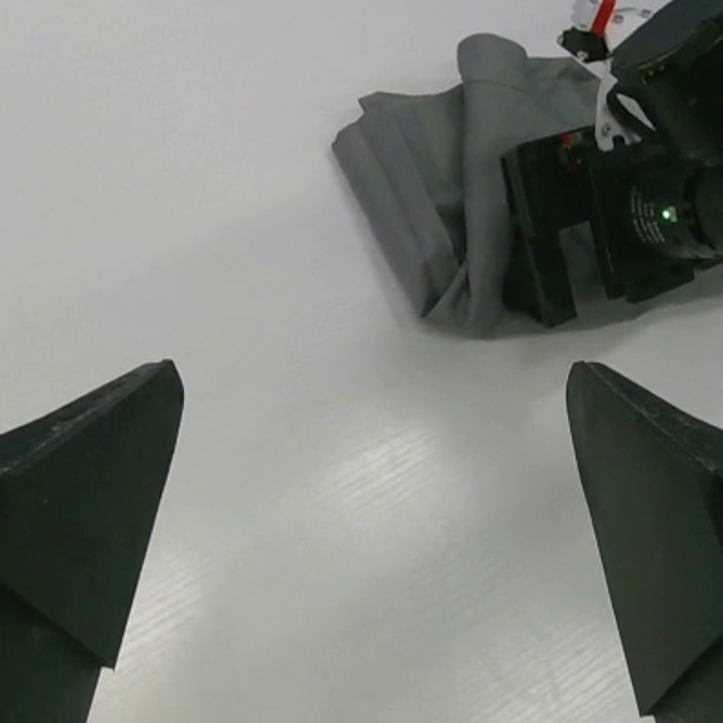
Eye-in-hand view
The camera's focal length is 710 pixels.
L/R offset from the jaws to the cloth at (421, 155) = right 2.2 centimetres
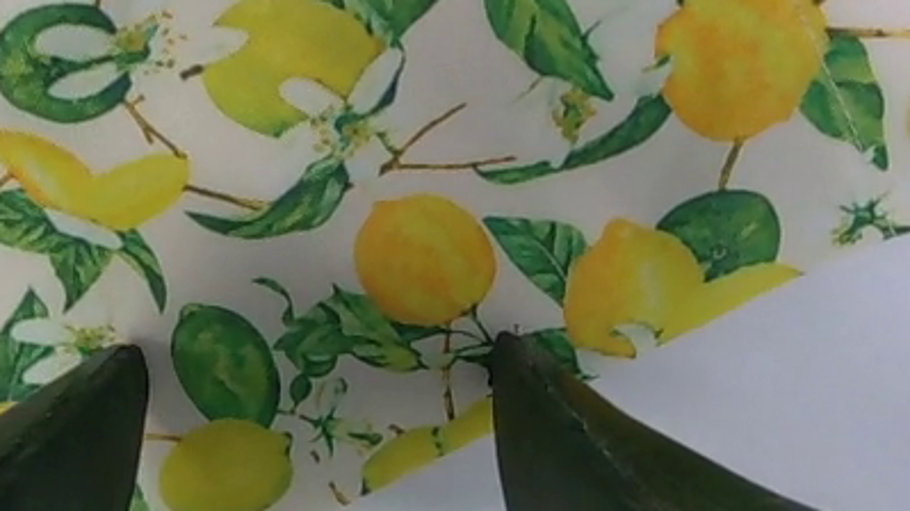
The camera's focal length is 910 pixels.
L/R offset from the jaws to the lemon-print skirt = left 0.1 centimetres
